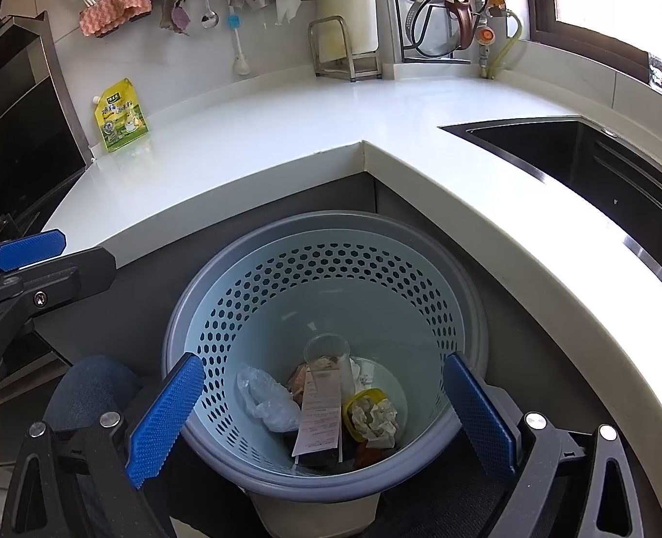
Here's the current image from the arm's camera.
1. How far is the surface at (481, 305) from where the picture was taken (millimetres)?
About 204 millimetres.
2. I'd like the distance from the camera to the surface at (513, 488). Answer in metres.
About 0.042 metres.
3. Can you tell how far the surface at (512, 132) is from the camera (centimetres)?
About 31.7 centimetres.
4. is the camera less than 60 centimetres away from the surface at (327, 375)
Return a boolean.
True
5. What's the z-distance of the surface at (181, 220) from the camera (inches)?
About 10.2 inches.
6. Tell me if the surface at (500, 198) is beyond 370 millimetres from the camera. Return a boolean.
False
